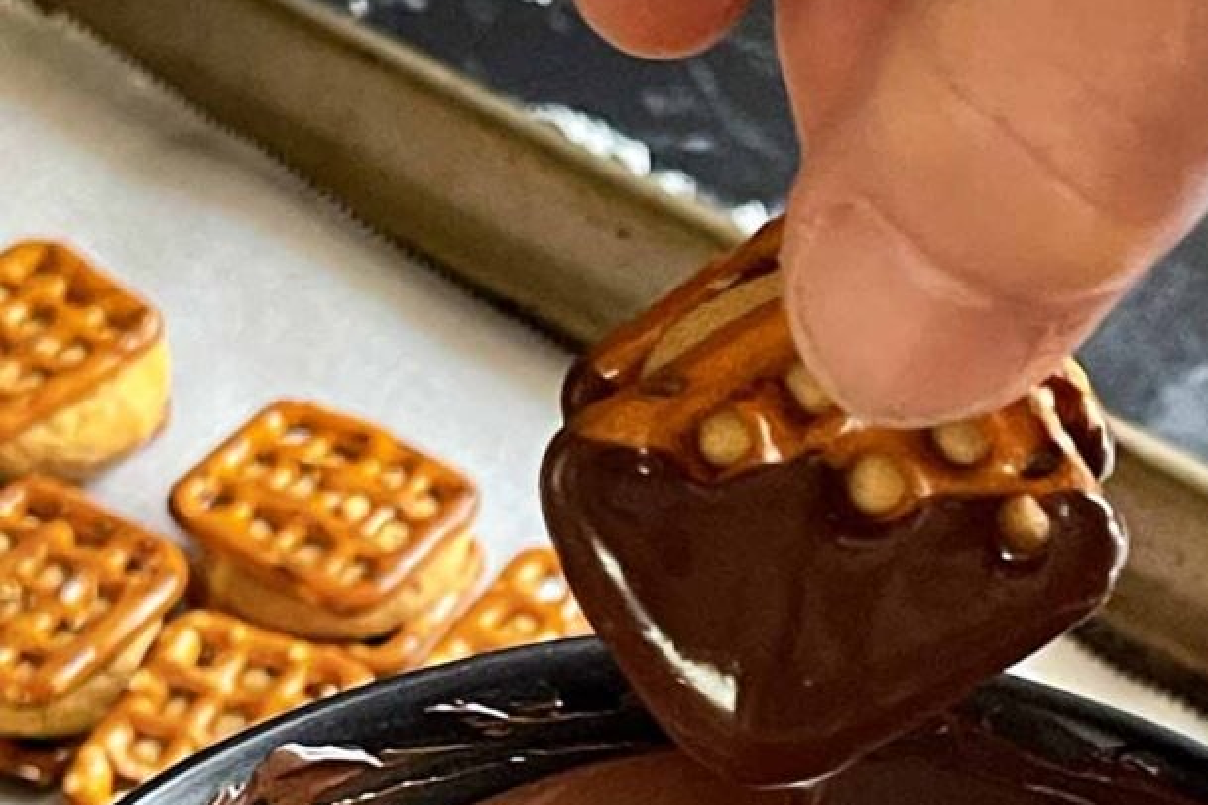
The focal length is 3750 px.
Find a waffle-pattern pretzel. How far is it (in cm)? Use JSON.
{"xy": [784, 415], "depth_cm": 24.6}
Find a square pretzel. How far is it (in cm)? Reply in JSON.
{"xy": [201, 700], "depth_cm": 38.7}
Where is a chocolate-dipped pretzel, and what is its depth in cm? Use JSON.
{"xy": [810, 532], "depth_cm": 24.9}
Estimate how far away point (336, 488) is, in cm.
41.0
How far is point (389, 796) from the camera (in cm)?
29.1
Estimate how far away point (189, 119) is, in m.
0.468
